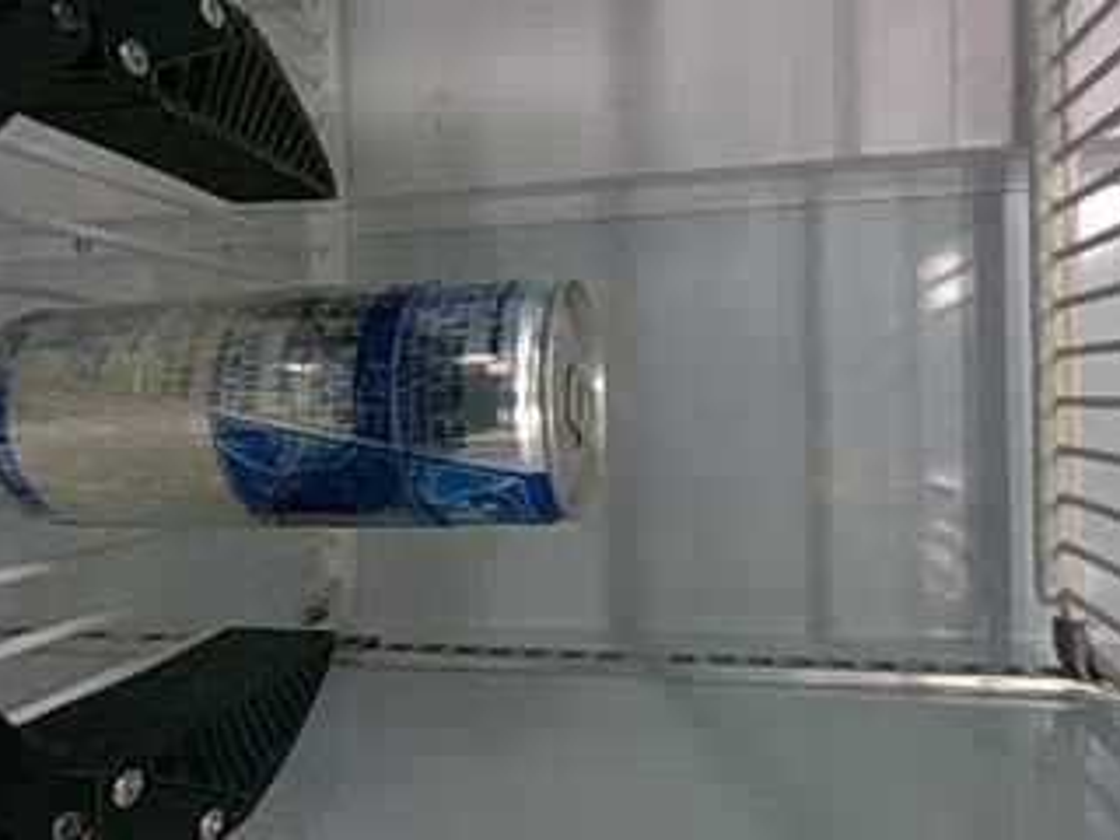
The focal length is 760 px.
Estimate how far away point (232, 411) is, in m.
0.147
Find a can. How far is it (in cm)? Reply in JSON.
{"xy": [390, 407], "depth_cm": 14.1}
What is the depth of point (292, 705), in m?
0.150
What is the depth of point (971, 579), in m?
0.292
